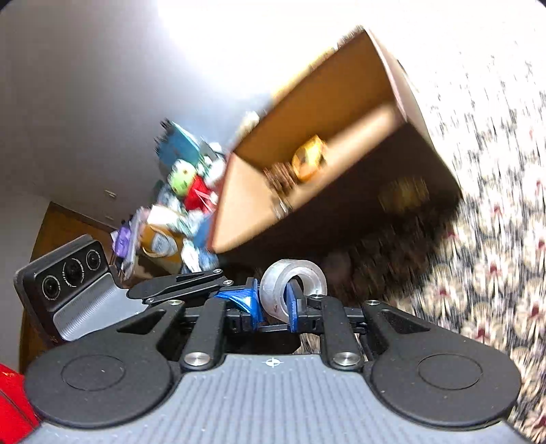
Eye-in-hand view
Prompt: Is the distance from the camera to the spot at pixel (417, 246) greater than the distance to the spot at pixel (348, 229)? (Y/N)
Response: N

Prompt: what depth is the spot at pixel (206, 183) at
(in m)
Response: 0.824

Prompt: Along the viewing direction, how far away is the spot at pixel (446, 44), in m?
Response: 0.227

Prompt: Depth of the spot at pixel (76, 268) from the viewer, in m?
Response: 0.153

